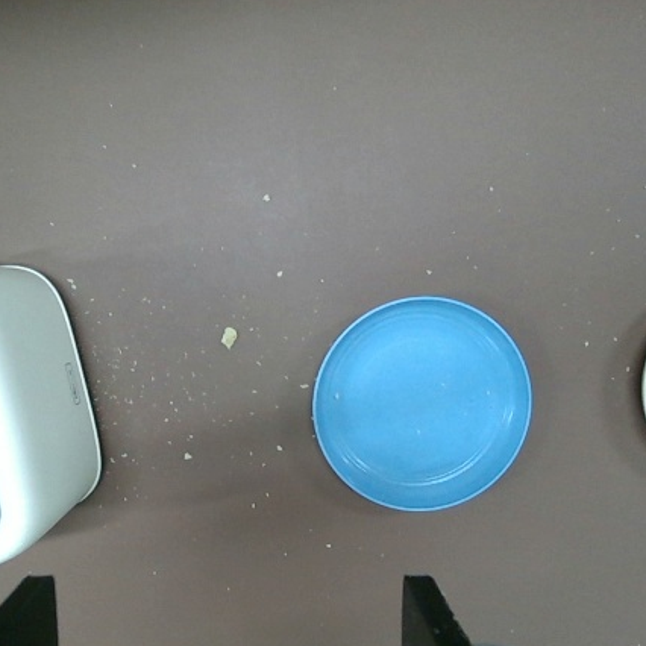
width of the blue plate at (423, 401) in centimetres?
19.7 centimetres
